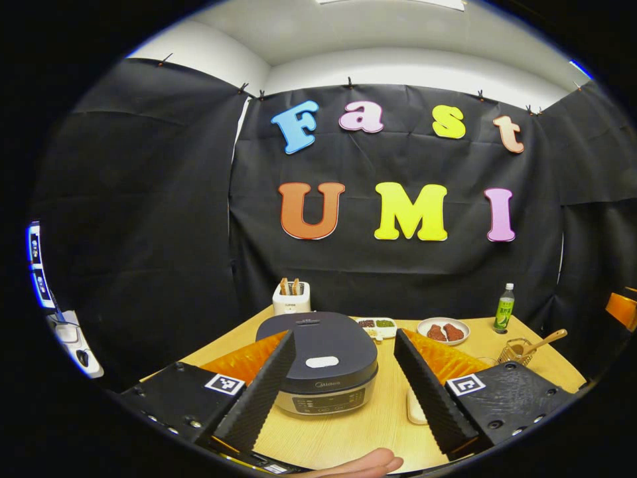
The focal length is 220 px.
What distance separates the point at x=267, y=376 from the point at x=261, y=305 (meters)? It comes to 1.106 meters.
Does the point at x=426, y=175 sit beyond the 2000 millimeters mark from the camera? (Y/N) N
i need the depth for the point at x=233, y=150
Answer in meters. 1.089 meters, roughly.
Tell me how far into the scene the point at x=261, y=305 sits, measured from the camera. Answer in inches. Its depth is about 43.2 inches.
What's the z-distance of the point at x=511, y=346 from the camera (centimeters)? The camera is 31.8 centimeters from the point at x=511, y=346.
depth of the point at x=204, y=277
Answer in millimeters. 981 millimeters from the camera.
